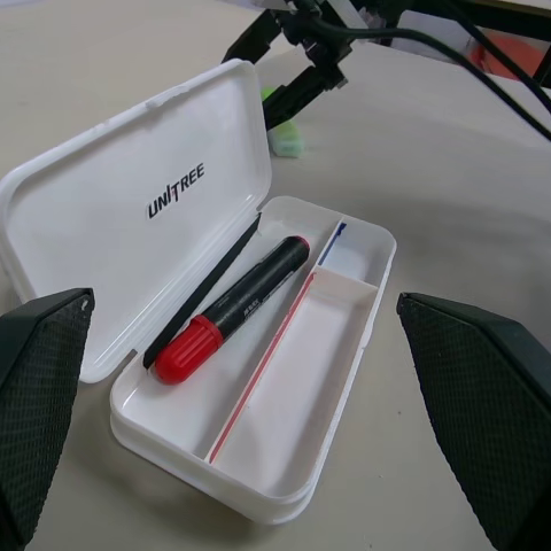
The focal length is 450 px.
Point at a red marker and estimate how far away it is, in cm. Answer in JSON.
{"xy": [209, 330], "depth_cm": 17.2}
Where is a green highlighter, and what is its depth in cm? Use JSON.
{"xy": [285, 140], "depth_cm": 32.8}
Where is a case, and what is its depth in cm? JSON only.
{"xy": [127, 211], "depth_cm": 15.6}
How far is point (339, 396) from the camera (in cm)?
17.3
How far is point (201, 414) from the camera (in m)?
0.16
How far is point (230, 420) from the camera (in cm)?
15.0
